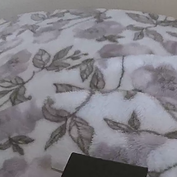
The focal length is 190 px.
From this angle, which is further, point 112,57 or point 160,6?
point 160,6

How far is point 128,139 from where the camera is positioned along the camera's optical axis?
13.8 cm

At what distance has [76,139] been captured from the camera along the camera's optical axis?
0.147m

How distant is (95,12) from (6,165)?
11.45 inches

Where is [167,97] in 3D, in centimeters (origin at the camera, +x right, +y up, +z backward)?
(7.2, -0.6, -16.2)

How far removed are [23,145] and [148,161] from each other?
0.106 meters

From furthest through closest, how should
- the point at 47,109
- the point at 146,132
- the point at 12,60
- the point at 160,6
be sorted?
1. the point at 160,6
2. the point at 12,60
3. the point at 47,109
4. the point at 146,132

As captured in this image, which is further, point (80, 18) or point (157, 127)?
point (80, 18)

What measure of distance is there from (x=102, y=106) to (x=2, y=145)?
9.9 cm

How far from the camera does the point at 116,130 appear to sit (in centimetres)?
14.6

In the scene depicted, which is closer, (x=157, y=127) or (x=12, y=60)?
(x=157, y=127)

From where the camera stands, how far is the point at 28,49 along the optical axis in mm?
274

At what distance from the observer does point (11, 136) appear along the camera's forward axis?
16.1 cm

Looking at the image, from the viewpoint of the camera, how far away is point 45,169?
0.133m

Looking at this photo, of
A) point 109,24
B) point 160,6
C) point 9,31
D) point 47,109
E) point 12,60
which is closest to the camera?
point 47,109

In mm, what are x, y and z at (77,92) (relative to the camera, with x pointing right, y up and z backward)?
(-10, -3, -168)

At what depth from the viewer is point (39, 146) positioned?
0.487ft

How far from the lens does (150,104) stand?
0.154 metres

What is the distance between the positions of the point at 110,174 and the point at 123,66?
12.9 centimetres

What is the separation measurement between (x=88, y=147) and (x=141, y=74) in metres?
0.095

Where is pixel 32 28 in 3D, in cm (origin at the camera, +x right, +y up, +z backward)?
(-10.5, 11.8, -33.4)

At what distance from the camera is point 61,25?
1.031ft

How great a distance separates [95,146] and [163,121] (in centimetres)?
5.9
